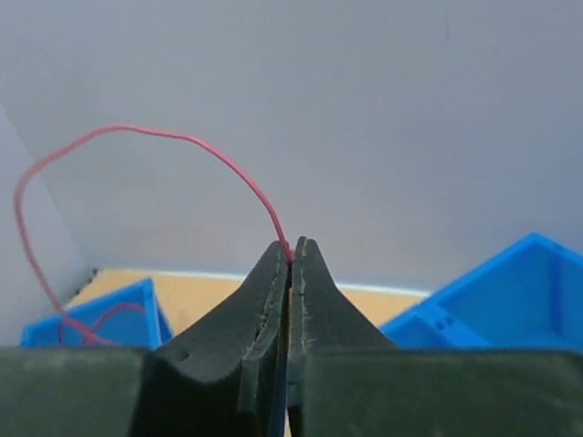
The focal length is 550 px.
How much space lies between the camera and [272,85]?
608 mm

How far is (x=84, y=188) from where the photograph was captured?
0.860m

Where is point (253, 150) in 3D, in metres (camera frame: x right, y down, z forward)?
(-0.047, -0.085, 0.676)

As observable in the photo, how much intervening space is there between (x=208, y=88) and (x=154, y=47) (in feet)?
0.268

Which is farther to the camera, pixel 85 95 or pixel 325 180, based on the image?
pixel 85 95

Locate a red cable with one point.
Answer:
(156, 132)

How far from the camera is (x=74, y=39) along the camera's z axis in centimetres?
69.6

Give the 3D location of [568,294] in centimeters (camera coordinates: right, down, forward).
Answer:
(27.3, 7.5, 52.8)

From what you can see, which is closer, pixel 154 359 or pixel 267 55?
pixel 154 359

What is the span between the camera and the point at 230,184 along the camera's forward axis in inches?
28.39

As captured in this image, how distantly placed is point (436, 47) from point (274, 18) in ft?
0.566

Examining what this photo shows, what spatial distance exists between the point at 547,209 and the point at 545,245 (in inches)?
1.86

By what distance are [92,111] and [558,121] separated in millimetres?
593

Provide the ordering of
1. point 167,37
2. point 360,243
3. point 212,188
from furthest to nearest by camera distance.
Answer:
point 212,188, point 360,243, point 167,37

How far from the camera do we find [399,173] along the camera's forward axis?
602 mm

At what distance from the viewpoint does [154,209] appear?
815mm

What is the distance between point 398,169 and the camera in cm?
60.1

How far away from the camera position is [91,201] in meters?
0.869
